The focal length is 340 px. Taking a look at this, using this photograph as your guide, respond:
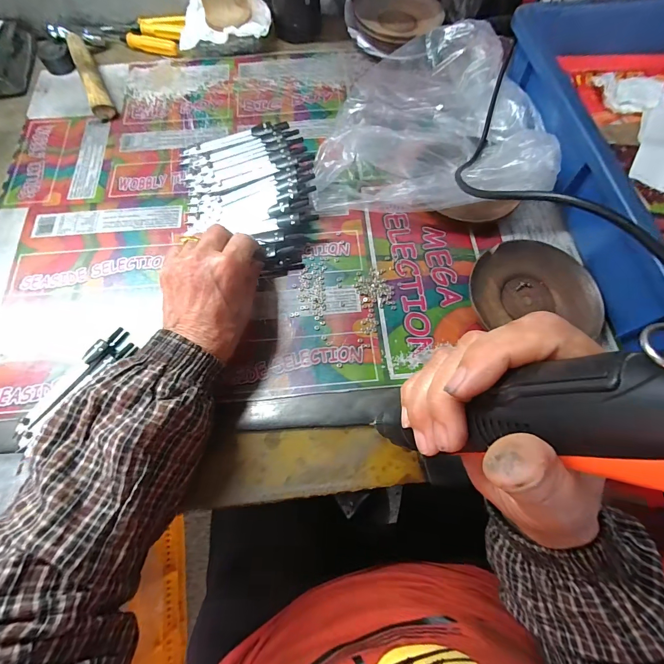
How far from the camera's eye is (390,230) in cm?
35.4

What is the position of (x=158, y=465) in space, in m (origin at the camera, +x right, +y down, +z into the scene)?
(-0.113, 0.087, 0.221)

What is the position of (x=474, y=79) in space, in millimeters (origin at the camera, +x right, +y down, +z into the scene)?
(170, -300, 401)

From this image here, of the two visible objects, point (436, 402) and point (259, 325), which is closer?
point (436, 402)

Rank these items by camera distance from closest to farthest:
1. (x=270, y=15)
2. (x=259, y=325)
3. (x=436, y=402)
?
(x=436, y=402) < (x=259, y=325) < (x=270, y=15)

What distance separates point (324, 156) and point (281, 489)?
31.6 cm

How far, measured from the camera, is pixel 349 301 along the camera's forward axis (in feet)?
1.07

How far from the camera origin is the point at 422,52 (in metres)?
0.42

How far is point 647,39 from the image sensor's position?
40.8 cm

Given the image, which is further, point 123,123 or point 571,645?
point 123,123

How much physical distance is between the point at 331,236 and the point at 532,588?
31.6cm

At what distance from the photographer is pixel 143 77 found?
0.45 metres

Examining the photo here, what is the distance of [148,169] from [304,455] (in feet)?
1.19

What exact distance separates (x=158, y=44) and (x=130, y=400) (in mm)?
490

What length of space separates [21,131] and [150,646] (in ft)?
2.46

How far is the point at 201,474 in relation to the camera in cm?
26.8

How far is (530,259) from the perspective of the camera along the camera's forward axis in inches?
12.93

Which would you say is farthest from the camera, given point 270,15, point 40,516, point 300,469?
point 270,15

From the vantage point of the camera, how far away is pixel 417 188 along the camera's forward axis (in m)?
0.34

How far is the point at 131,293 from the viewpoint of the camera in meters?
0.33

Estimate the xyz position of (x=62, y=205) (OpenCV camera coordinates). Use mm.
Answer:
(-297, -139, 371)

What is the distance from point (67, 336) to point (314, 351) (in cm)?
22.8

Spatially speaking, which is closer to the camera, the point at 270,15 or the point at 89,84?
the point at 89,84
